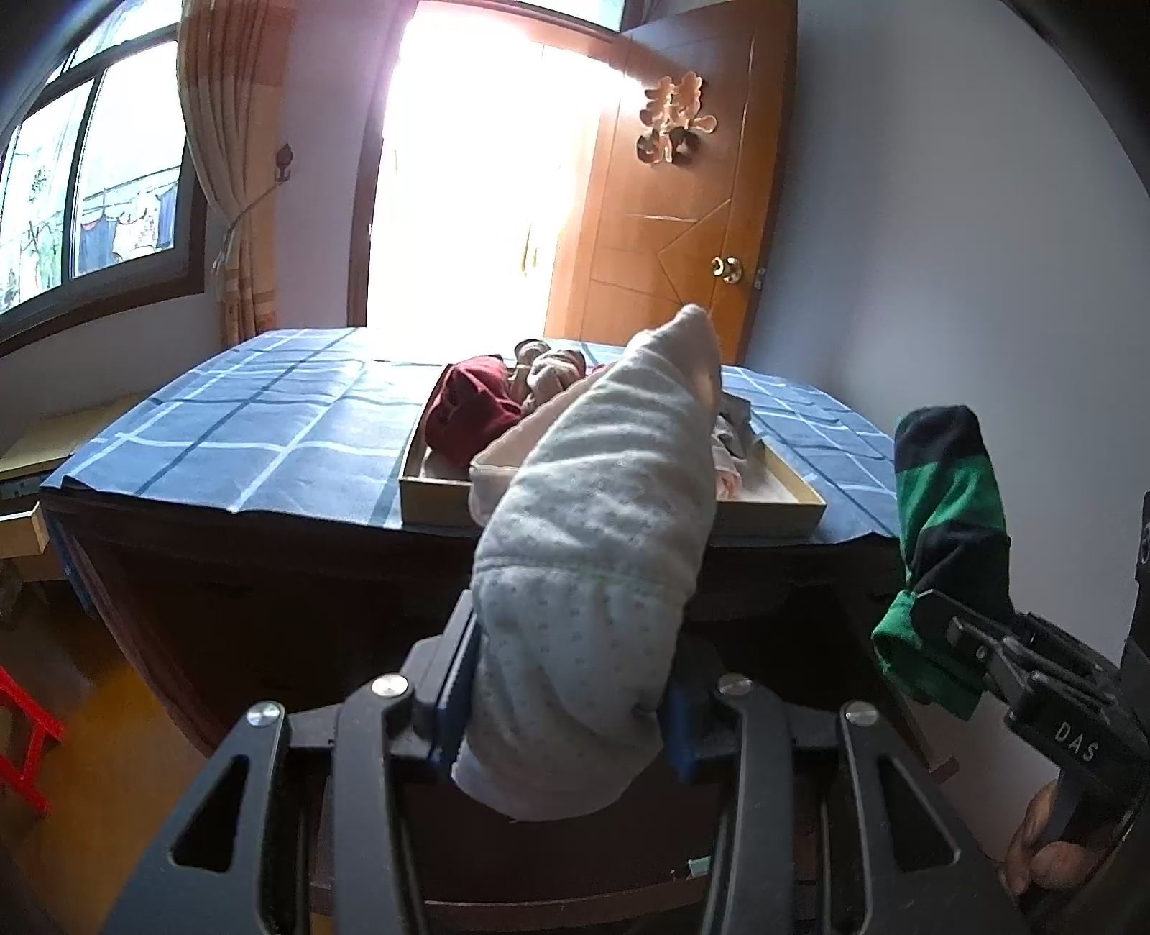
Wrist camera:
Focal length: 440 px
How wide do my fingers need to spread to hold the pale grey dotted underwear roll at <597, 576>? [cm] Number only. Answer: 5.0
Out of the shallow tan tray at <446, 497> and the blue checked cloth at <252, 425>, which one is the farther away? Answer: blue checked cloth
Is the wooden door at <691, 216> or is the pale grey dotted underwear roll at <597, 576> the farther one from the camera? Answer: wooden door
